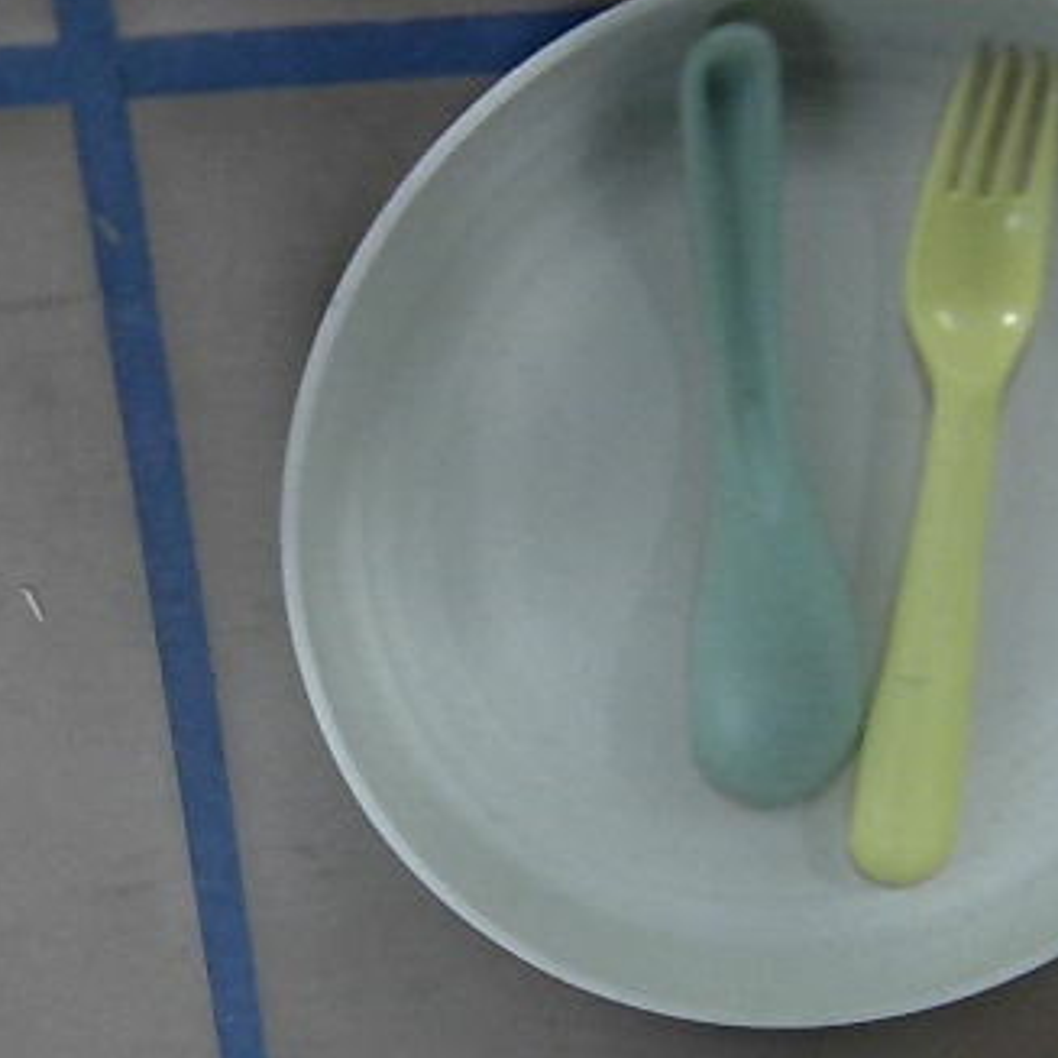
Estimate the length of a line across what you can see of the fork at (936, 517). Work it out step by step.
Real size ≈ 16.2 cm
Edges: (880, 882), (1010, 48)
Apparent size = √((1010 - 880)² + (882 - 48)²) = 844 px
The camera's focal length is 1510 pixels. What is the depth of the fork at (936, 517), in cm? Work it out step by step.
Depth = focal length · real size / apparent size = 1510 · 16.2 / 844 = 29.0 cm
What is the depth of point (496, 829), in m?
0.323
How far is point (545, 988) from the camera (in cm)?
34.1
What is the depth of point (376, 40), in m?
0.266
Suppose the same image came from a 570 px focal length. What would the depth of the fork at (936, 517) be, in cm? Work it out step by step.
Depth = focal length · real size / apparent size = 570 · 16.2 / 844 = 10.9 cm
